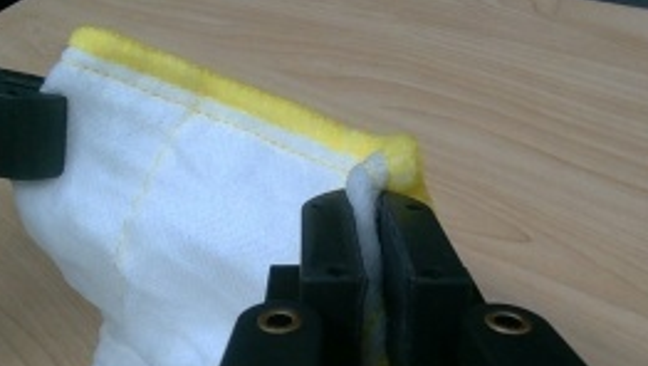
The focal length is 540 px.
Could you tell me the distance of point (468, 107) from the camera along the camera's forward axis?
0.287 metres

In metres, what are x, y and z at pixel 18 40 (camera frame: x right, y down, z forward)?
(-0.256, -0.119, 0.449)

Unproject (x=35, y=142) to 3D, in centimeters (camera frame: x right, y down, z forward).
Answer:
(-6.7, -0.9, 12.3)

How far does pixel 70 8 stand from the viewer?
478 millimetres

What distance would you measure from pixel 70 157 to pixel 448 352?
101mm

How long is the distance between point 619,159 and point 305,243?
21.2 centimetres

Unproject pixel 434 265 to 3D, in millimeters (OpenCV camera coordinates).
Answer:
(16, 12, 77)

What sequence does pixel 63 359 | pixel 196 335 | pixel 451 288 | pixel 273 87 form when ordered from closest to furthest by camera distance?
pixel 451 288 → pixel 196 335 → pixel 63 359 → pixel 273 87

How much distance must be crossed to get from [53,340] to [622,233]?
0.799 ft

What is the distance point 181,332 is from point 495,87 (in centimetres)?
23.5

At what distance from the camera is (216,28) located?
1.314ft

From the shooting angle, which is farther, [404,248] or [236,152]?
[236,152]

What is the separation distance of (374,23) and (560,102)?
0.138 metres

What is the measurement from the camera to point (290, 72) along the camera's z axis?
34.1 cm

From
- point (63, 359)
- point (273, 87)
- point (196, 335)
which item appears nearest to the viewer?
point (196, 335)

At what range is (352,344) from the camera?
0.075 meters

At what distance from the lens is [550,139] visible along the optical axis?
0.261 metres

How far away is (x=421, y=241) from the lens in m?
0.084

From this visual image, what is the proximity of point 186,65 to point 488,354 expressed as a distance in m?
0.100

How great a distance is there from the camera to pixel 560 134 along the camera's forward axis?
0.860 ft

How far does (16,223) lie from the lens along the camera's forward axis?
288 mm

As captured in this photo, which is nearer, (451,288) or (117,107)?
(451,288)

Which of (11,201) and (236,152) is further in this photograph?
(11,201)
